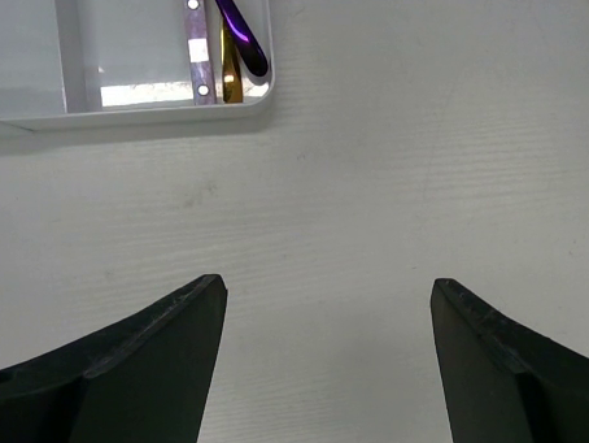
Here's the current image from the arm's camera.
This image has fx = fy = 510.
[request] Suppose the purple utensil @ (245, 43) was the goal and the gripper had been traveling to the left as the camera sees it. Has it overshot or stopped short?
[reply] Stopped short.
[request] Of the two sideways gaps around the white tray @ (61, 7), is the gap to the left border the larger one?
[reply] No.
